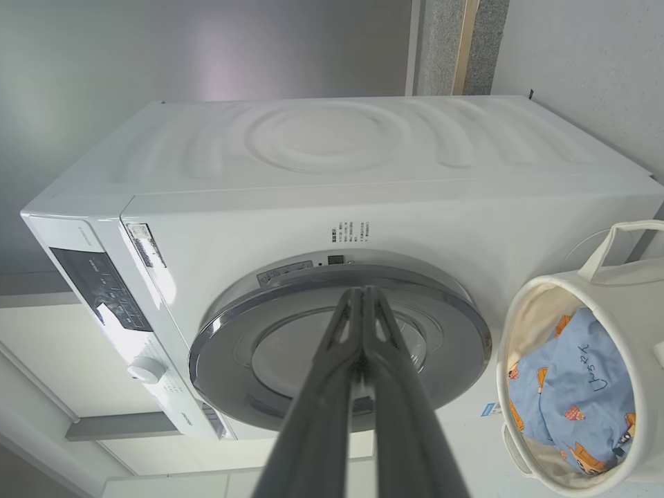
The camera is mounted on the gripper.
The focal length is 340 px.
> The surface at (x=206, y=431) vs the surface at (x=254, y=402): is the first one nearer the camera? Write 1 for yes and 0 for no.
0
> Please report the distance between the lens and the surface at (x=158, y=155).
0.528m
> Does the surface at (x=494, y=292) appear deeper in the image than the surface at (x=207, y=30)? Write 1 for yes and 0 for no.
0
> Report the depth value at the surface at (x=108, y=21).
1.059m
